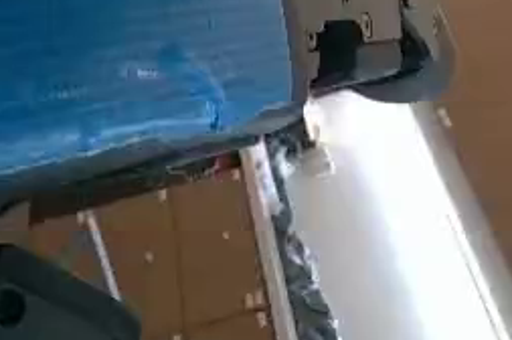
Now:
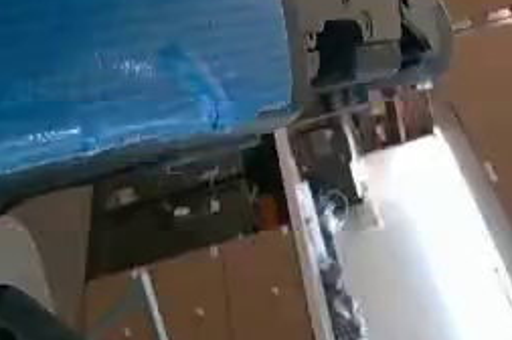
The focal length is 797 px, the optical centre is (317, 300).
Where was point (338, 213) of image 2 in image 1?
[290, 157]
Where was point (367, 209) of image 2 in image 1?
[319, 154]
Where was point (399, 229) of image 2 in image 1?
[351, 176]
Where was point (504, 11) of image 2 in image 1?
out of view
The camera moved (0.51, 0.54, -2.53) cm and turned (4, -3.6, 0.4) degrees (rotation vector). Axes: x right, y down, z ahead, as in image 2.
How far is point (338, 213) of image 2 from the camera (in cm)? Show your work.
In image 1: (290, 157)
Lens distortion: small
Without the rotation = (290, 157) rotated by (-4, 3.6, -0.4) degrees = (339, 214)
Shift in x = 339 − 338 = 1 px, too small to triangulate
Depth ≈ 335.7 cm
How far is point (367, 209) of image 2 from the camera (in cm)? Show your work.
In image 1: (319, 154)
Lens distortion: small
Without the rotation = (319, 154) rotated by (-4, 3.6, -0.4) degrees = (368, 210)
Shift in x = 368 − 367 = 1 px, too small to triangulate
Depth ≈ 335.0 cm
